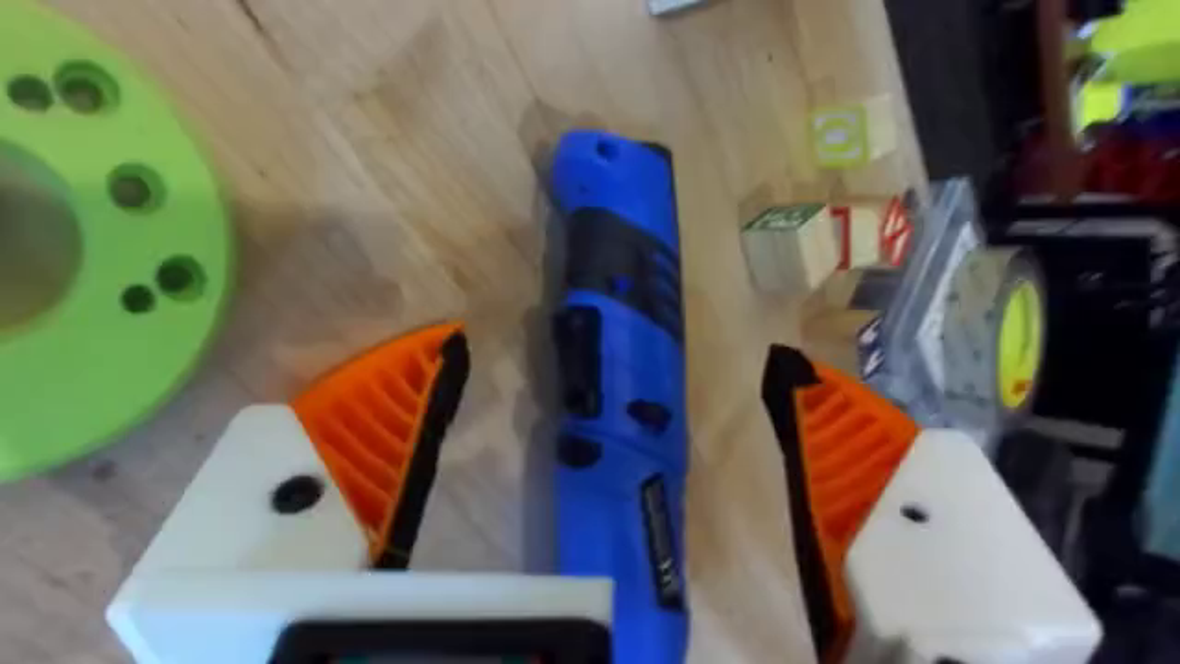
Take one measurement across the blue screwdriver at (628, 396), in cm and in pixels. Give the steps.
Real size ~ 4.2 cm
Edge pixels: (557, 397), (684, 396)
Size in pixels = sqrt((684 - 557)**2 + (397 - 396)**2) = 127 px
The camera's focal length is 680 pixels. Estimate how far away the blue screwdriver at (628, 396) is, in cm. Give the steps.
Depth = focal length * real size / size in pixels = 680 * 4.2 / 127 = 22.5 cm
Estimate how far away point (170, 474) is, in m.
0.157
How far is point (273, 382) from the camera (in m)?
0.172
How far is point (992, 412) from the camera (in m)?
0.395
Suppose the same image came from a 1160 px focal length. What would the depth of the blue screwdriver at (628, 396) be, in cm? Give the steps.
Depth = focal length * real size / size in pixels = 1160 * 4.2 / 127 = 38.4 cm
